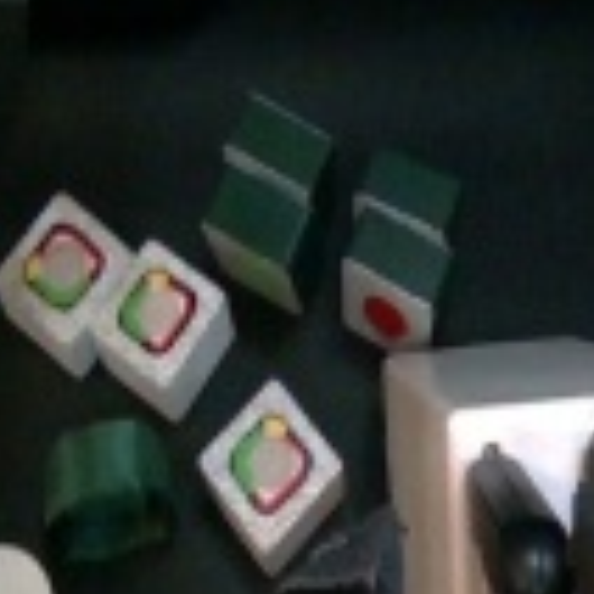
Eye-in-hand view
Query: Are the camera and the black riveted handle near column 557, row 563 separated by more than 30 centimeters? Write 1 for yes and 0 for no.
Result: 0
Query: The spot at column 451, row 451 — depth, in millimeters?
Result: It's about 190 millimeters away.
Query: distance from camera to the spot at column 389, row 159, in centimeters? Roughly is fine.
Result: It's roughly 34 centimeters from the lens.
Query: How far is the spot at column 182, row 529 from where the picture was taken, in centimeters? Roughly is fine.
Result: The spot at column 182, row 529 sits about 32 centimeters away.
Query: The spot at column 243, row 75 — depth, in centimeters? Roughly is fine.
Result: Looks like 40 centimeters.
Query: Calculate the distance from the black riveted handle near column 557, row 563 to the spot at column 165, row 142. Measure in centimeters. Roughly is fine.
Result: Around 28 centimeters.
